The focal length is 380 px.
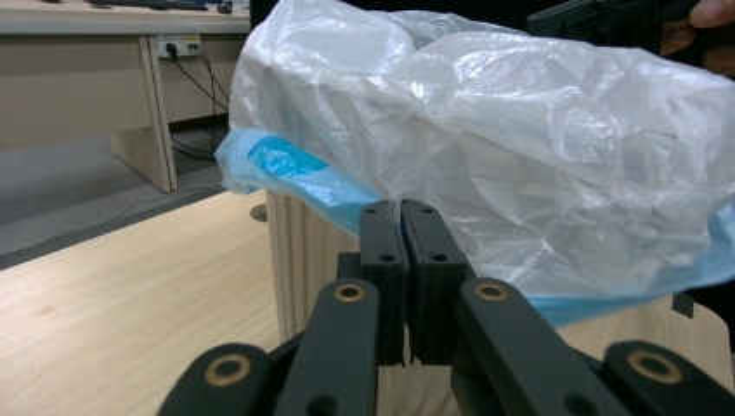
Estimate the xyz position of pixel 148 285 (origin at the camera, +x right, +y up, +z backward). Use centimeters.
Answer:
(-21.9, -7.7, -37.3)

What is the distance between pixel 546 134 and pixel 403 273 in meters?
0.065

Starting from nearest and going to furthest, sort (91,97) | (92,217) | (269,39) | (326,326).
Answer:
1. (326,326)
2. (269,39)
3. (91,97)
4. (92,217)

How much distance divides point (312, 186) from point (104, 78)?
62.67 inches

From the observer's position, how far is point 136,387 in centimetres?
28.5

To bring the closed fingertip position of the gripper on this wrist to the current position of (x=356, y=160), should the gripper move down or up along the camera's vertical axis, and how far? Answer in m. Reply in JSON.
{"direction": "up", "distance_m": 0.025}

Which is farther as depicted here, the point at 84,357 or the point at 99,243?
the point at 99,243

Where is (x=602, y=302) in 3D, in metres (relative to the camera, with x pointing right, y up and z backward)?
(0.075, -0.030, -0.120)

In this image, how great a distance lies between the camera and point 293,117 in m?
0.158

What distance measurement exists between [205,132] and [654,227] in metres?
2.496

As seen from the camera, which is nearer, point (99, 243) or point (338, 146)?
point (338, 146)

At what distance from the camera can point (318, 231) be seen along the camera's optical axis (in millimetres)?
189

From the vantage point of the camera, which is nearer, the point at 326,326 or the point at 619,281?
the point at 326,326

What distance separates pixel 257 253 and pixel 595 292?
1.230 feet

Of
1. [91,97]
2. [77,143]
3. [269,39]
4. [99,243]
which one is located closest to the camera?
[269,39]

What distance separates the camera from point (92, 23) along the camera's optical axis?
122.7 centimetres

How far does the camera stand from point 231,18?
1.597 meters

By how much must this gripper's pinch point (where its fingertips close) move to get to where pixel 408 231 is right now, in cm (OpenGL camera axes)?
(0.1, 0.2, 1.8)

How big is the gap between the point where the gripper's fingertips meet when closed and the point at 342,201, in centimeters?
2.6

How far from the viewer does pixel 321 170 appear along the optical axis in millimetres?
144

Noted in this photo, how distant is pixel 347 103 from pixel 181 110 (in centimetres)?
171.3

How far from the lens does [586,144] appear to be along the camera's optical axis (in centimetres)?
10.9

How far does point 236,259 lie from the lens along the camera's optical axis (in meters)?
0.423

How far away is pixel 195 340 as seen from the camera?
12.83 inches

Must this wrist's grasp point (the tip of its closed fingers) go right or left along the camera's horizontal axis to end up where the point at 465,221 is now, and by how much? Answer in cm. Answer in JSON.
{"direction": "right", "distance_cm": 2.3}

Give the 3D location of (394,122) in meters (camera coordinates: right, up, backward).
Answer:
(0.009, 0.029, -0.127)

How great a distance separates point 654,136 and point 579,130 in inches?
0.86
